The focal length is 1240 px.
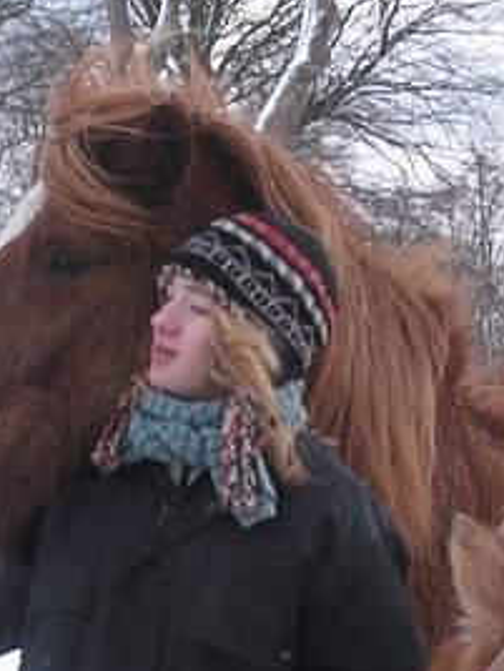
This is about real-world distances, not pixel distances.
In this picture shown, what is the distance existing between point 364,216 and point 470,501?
0.73m

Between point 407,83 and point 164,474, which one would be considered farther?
point 407,83

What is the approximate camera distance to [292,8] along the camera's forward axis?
17878 millimetres

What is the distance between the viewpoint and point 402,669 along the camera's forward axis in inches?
76.8

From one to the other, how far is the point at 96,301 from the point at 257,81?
1546cm

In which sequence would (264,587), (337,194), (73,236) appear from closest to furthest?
(264,587) → (73,236) → (337,194)

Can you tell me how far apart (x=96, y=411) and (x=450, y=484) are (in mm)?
950

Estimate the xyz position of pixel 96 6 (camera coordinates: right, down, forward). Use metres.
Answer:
(-2.30, -4.84, 18.71)

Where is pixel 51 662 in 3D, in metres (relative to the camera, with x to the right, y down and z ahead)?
(-0.32, 0.53, 1.96)

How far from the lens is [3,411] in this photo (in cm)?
221

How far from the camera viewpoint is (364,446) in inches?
99.9

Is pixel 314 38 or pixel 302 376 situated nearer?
pixel 302 376

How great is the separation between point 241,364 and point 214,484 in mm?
197

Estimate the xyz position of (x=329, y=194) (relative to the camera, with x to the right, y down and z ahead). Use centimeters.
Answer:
(17, -31, 274)

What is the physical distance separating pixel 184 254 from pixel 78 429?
1.25 feet

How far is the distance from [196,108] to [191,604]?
41.7 inches

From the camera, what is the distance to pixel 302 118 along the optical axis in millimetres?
14704

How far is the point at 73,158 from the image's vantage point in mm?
2352

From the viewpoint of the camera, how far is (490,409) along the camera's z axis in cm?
310

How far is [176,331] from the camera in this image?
202 centimetres

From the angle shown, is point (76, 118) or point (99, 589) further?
point (76, 118)

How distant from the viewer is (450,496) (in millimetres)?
2794

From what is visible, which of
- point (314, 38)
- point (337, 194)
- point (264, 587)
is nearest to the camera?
point (264, 587)
